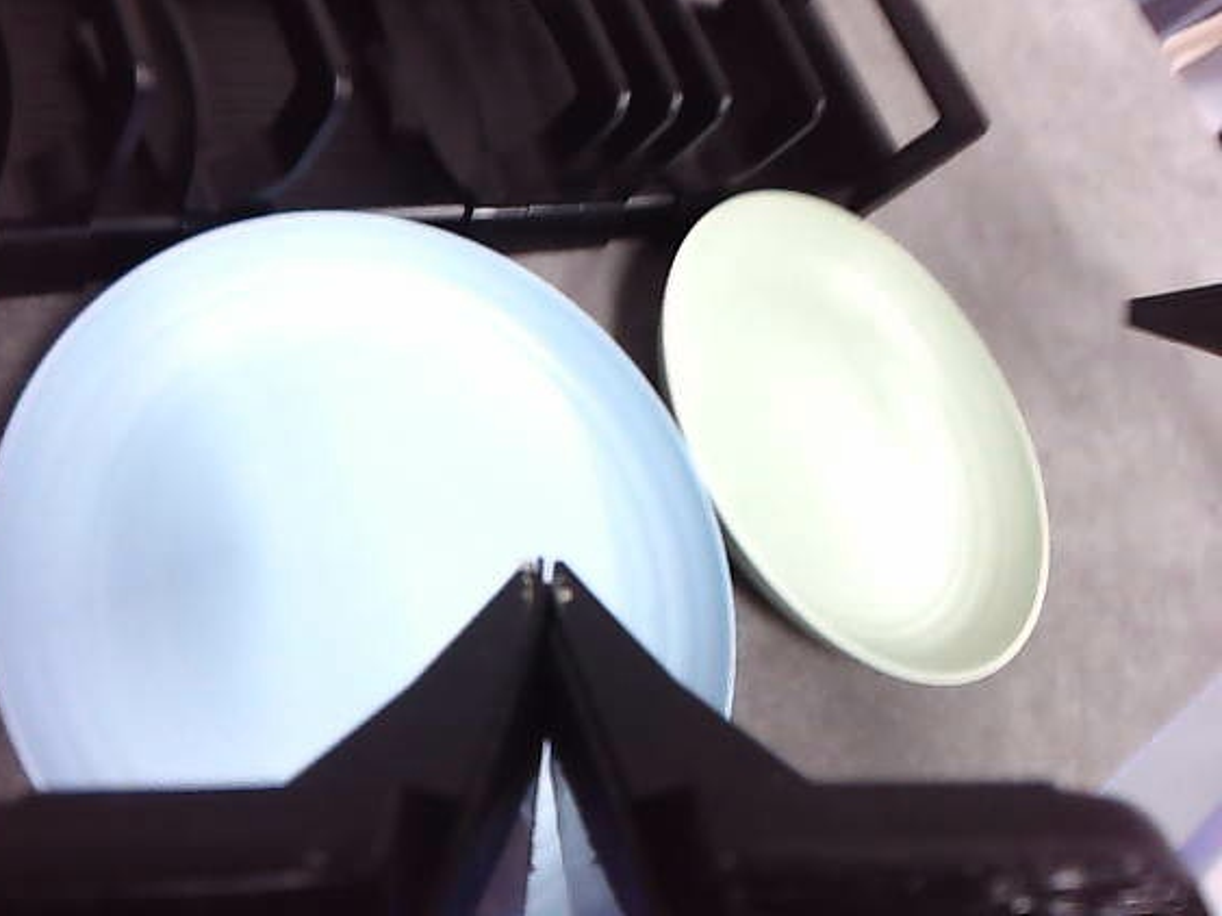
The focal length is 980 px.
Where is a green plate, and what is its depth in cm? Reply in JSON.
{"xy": [854, 428], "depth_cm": 40.8}
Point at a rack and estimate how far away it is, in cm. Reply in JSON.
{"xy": [400, 70], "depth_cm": 33.1}
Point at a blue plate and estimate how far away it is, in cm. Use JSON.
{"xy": [335, 504], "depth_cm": 27.3}
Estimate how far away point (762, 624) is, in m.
0.339
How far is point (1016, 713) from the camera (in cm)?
38.8
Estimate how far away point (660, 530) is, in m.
0.311
